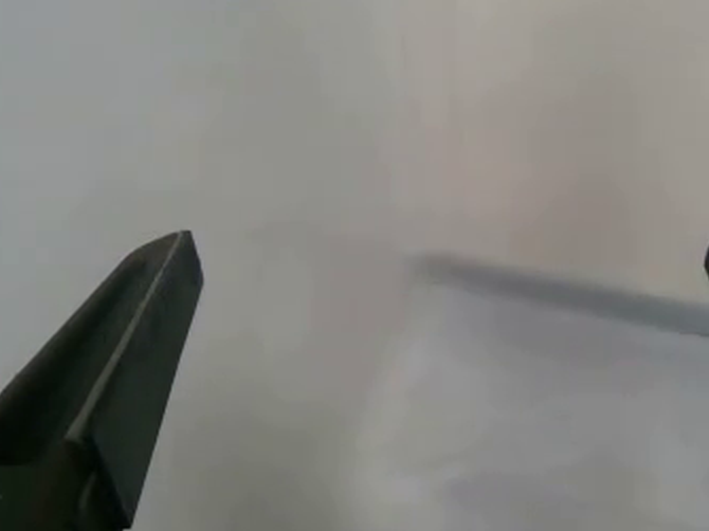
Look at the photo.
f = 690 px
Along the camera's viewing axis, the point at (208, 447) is 548mm out.
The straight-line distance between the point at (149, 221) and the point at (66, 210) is 62mm.
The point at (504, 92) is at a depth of 681mm.
